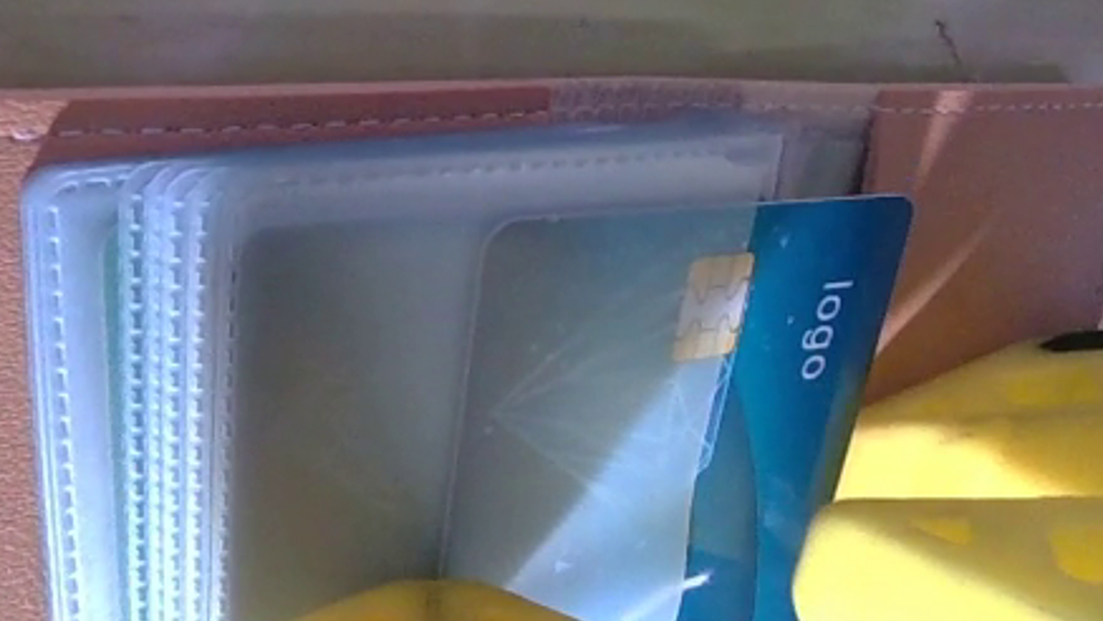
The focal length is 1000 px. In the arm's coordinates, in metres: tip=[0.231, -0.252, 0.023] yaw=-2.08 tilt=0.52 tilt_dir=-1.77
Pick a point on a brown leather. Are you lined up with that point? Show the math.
Brown leather: pixel (1031, 175)
Going straight down, the gripper lands at: (432, 571)
Offset right in the picture: about 0.089 m
Offset up in the picture: about 0.027 m
Picture right, in the arm's axes = (cos(yaw), sin(yaw)) = (cos(-2.08), sin(-2.08)) = (-0.487, -0.873)
Picture up, in the arm's axes = (-sin(yaw), cos(yaw)) = (0.873, -0.487)
Move = offset right * picture right + offset up * picture up = 0.089 * (-0.487, -0.873) + 0.027 * (0.873, -0.487) = (-0.020, -0.091) m
New position = tip + move = (0.231, -0.252) + (-0.020, -0.091) = (0.211, -0.343) m
Distance to move = sqrt((-0.020)^2 + (-0.091)^2) = 0.093 m
Lined up (within 0.02 m)? 0.093 >= 0.02, so no
